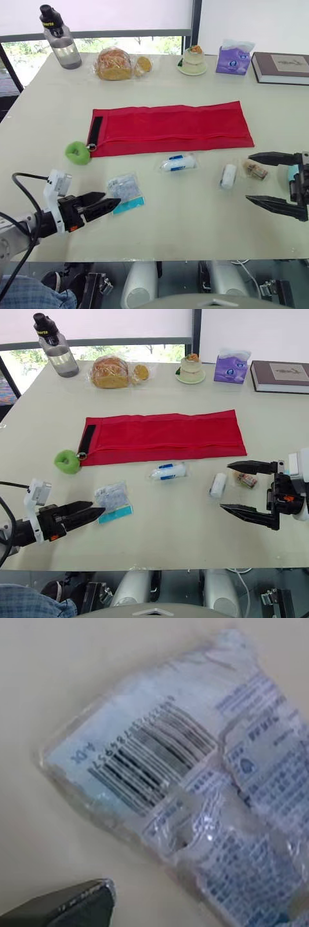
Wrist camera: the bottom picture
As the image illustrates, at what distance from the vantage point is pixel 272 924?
0.367ft

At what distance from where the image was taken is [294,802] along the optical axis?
128 millimetres

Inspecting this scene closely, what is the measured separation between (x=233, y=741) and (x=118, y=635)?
0.115 ft

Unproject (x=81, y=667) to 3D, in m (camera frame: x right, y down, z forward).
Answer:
(-0.015, -0.022, 0.121)

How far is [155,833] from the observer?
110 mm

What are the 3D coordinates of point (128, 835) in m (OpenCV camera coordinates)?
(-0.005, 0.012, 0.108)

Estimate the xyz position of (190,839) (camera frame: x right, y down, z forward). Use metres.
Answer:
(0.008, 0.014, 0.112)

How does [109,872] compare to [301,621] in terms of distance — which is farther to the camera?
[301,621]

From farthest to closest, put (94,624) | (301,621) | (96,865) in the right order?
(301,621), (94,624), (96,865)

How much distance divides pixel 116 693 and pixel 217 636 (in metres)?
0.039

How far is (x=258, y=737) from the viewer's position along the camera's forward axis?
13.2 cm

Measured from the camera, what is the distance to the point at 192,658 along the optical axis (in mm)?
136

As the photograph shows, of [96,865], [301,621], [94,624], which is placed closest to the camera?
[96,865]

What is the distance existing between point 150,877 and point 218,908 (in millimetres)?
16

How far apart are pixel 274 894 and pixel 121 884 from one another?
0.034 m

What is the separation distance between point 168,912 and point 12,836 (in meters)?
0.032

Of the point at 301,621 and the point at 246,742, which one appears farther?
the point at 301,621

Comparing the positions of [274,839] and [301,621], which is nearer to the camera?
[274,839]

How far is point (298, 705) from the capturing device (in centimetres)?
14.9

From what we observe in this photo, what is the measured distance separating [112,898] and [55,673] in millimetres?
48

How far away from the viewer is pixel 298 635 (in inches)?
6.67

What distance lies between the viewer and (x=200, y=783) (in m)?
0.119

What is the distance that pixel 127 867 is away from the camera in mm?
106
